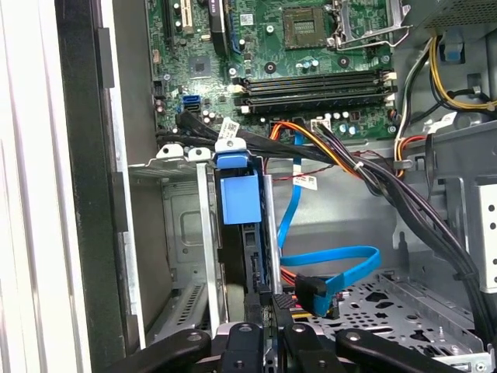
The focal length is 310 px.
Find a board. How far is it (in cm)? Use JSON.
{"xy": [251, 15], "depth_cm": 31.3}
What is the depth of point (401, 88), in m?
0.321
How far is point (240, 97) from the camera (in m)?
0.308
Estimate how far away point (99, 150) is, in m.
0.156
